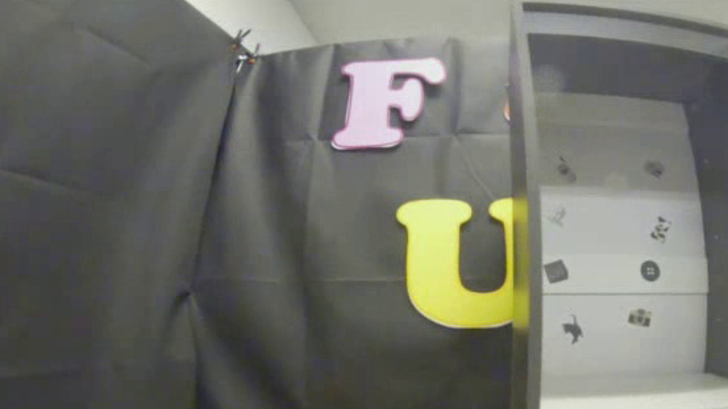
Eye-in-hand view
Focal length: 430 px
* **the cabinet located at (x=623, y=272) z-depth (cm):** 65.1
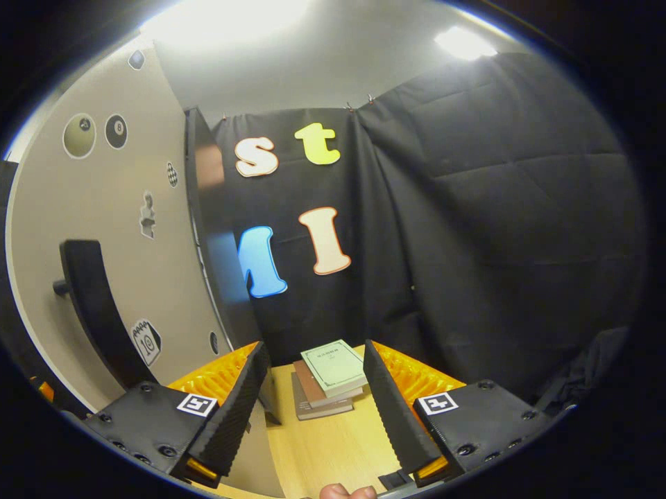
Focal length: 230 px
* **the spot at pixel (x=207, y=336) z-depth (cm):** 28.9
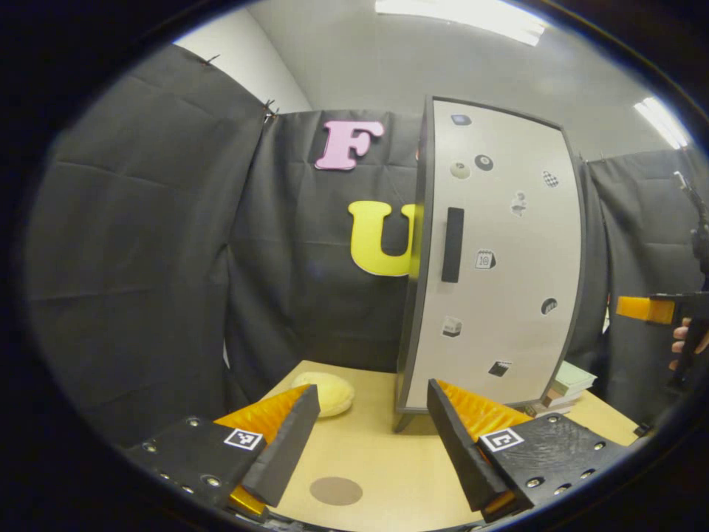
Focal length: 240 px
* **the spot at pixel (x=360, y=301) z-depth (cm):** 96.2
